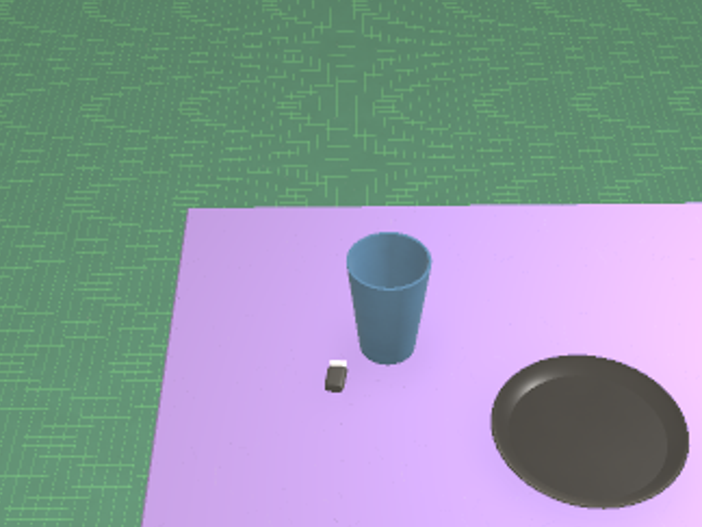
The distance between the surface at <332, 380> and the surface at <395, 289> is 11.9 cm.
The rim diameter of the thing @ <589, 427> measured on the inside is 17.4 cm.
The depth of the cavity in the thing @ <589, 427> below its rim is 1.1 cm.
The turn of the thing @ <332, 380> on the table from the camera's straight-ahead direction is 9 degrees.
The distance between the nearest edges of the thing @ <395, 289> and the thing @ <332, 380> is 2.2 cm.
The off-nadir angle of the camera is 47 degrees.
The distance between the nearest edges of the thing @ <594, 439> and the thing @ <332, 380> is 14.2 cm.
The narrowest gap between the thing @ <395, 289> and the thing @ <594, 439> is 9.7 cm.
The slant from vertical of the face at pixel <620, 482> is 90 degrees.
